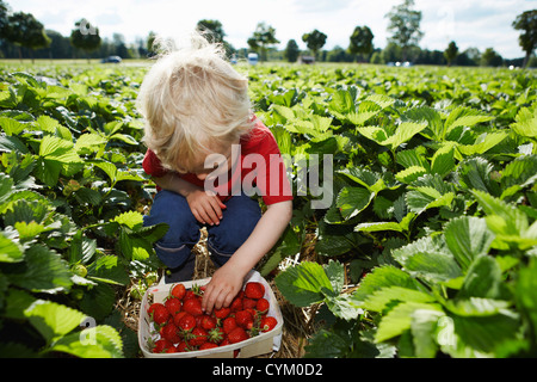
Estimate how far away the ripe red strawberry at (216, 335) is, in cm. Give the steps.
Edge pixels: (208, 335), (224, 335)
Actual size: about 2.4 cm
Apparent size = 224 - 208 = 16 px
Focal length: about 400 px
Distance from the camera = focal length * actual size / apparent size = 400 * 2.4 / 16 = 60.0 cm
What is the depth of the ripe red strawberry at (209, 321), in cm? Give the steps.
Edge pixels: (200, 322), (216, 322)
Actual size: about 2.4 cm
Apparent size = 216 - 200 = 16 px
Distance from the camera = focal length * actual size / apparent size = 400 * 2.4 / 16 = 60.0 cm
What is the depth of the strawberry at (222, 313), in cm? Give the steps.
Edge pixels: (212, 314), (230, 310)
Actual size: about 2.8 cm
Apparent size = sqrt((230 - 212)^2 + (314 - 310)^2) = 18 px
Distance from the camera = focal length * actual size / apparent size = 400 * 2.8 / 18 = 62.2 cm
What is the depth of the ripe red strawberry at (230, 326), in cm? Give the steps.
Edge pixels: (229, 316), (229, 332)
Actual size: about 2.4 cm
Apparent size = 332 - 316 = 16 px
Distance from the camera = focal length * actual size / apparent size = 400 * 2.4 / 16 = 60.0 cm
